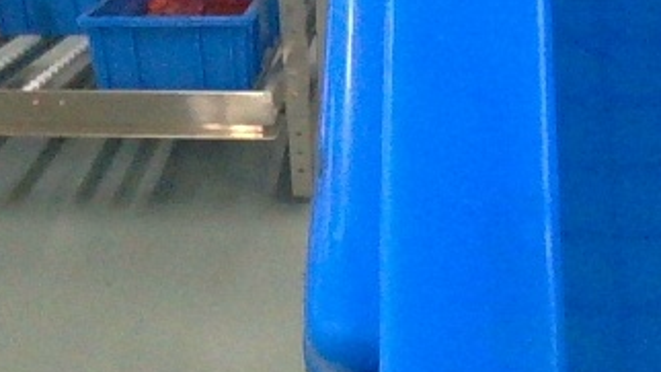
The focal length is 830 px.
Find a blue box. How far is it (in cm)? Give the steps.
Position in the image: (140, 50)
Opposite edges: (83, 27), (278, 27)
Size in the image = 278 − 83 = 195 px
Physical size ≈ 40.2 cm
Depth = focal length × physical size / size in the image = 830 × 40.2 / 195 = 171.1 cm
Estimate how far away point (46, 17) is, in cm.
217.7
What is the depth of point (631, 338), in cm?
22.6
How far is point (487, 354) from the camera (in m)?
0.066
